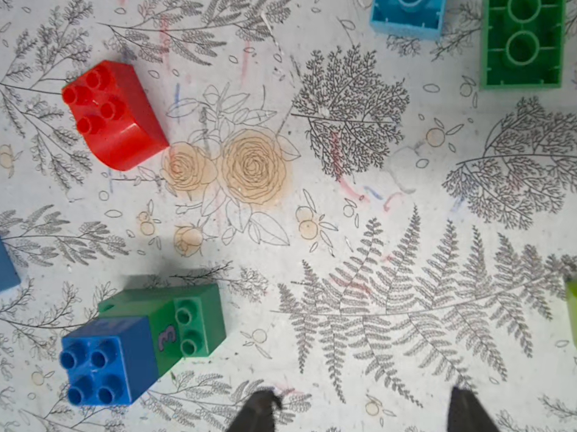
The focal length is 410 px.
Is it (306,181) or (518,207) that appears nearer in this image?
(518,207)

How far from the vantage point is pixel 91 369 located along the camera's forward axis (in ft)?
0.69

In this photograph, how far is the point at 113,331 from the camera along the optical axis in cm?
20.9

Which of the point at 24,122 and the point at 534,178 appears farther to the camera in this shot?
the point at 24,122

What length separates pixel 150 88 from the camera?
24.1 centimetres

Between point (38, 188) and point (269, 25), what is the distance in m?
0.17

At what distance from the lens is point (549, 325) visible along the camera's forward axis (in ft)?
0.62

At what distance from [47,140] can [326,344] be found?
0.20 m

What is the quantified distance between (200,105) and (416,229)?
0.433 ft

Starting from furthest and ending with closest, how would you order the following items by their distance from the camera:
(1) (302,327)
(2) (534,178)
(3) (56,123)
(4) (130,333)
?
1. (3) (56,123)
2. (1) (302,327)
3. (4) (130,333)
4. (2) (534,178)

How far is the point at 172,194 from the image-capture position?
249mm

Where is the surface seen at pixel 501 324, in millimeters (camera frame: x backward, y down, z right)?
(-198, 52, 109)

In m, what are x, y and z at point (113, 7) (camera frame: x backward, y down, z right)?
(-0.239, -0.108, -0.095)

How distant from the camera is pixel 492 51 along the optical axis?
6.27 inches

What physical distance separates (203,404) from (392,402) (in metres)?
0.11

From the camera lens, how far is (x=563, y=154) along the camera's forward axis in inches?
6.80

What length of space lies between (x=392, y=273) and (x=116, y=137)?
0.524 ft

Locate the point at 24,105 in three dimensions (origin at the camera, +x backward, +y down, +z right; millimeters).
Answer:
(-272, -63, -153)

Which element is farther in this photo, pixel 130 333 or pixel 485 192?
pixel 130 333

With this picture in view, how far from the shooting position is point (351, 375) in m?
0.23

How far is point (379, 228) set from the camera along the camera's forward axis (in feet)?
0.69

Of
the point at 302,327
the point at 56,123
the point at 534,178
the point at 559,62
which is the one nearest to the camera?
the point at 559,62

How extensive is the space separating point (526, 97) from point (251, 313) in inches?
7.14
